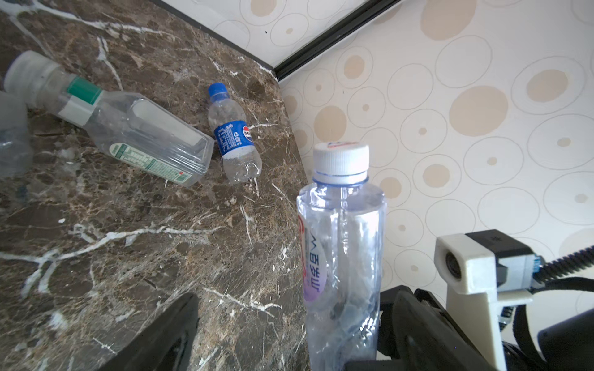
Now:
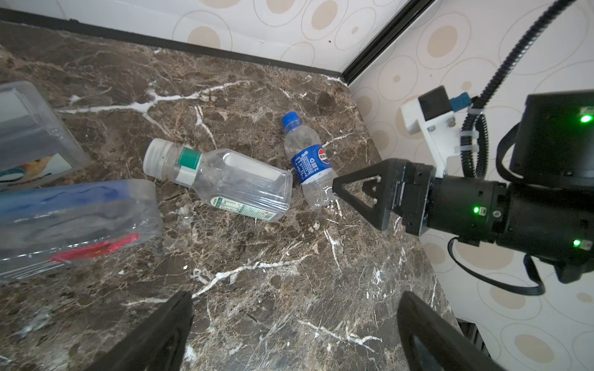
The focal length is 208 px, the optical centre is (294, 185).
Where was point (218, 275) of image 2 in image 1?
[110, 234]
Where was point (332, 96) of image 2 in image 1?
[262, 85]
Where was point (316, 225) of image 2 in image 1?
[233, 200]
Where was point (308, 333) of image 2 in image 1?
[213, 300]
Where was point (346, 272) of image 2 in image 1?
[256, 247]
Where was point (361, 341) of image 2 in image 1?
[263, 308]
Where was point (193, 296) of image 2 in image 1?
[70, 255]
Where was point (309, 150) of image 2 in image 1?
[234, 124]
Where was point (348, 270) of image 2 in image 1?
[259, 245]
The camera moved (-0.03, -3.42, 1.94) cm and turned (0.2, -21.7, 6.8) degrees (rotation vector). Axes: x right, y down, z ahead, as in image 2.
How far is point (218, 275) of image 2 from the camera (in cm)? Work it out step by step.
Match in image 1: (110, 234)
Lens distortion: small, but non-square pixels can throw off triangulation
Depth by eye ~ 24.3 cm
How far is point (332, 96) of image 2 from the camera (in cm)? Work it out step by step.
Match in image 1: (262, 85)
Lens distortion: small, but non-square pixels can throw off triangulation
Depth by eye ~ 51.8 cm
